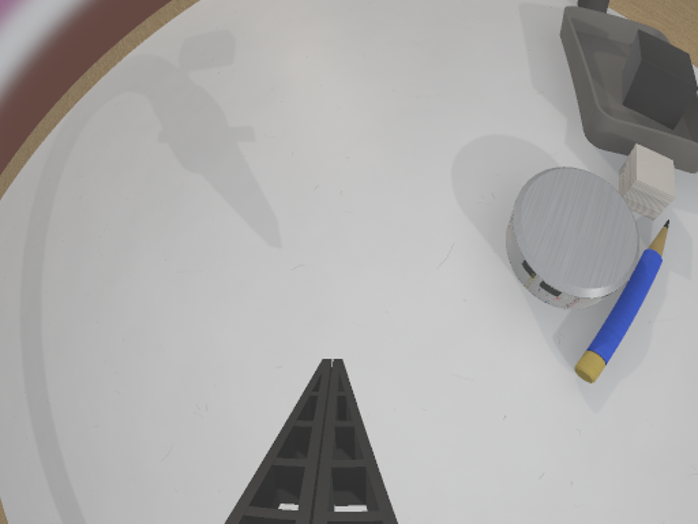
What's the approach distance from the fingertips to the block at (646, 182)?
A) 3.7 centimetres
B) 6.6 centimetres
A

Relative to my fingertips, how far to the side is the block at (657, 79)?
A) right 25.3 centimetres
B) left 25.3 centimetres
A

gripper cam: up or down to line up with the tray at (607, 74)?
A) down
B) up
B

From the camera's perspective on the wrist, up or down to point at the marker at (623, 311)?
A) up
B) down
A

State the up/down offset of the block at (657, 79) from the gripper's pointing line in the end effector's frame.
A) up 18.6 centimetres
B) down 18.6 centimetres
A

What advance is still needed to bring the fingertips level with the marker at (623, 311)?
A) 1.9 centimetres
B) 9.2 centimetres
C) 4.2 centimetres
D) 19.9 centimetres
A

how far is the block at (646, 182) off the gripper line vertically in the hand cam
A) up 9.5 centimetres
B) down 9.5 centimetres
A

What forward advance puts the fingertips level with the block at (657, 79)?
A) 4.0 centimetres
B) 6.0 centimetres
B

